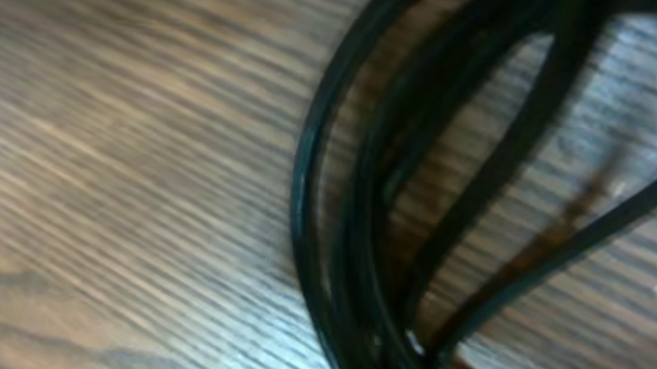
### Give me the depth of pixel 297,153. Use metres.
roughly 0.112 m

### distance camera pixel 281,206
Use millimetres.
roughly 116 mm

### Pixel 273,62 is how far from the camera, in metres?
roughly 0.111 m

